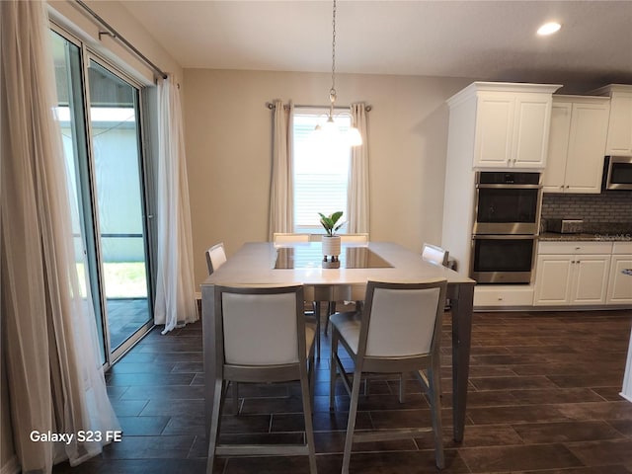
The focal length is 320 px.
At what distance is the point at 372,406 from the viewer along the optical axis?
6.72ft

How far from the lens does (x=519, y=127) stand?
3.38m

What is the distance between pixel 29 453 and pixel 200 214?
2766 mm

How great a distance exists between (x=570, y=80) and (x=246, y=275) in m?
4.58

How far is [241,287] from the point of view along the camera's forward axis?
54.2 inches

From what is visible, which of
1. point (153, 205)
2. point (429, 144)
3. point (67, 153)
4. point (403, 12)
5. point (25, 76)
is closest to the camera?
point (25, 76)

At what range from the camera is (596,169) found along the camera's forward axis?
12.0 ft

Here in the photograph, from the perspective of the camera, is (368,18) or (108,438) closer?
(108,438)

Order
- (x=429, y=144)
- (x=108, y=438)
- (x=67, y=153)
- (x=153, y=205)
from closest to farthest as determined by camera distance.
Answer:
(x=108, y=438) < (x=67, y=153) < (x=153, y=205) < (x=429, y=144)

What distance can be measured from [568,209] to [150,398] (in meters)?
4.88

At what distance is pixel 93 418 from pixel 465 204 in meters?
3.63

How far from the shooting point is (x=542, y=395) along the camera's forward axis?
219cm

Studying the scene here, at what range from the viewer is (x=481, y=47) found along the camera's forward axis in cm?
309

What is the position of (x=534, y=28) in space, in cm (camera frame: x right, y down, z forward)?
(185, -177, 272)

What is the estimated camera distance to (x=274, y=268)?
1.96 m

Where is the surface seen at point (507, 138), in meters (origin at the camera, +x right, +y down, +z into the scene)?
(2.01, -1.03, 3.39)

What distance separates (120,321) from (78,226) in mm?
1625

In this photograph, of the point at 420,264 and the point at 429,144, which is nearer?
the point at 420,264

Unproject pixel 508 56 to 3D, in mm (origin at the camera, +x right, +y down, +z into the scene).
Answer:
(1960, -1839, 3289)

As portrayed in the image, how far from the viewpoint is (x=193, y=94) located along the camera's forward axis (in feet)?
12.2

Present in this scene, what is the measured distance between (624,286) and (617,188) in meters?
1.13

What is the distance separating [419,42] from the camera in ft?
9.89

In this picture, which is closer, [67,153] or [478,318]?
[67,153]
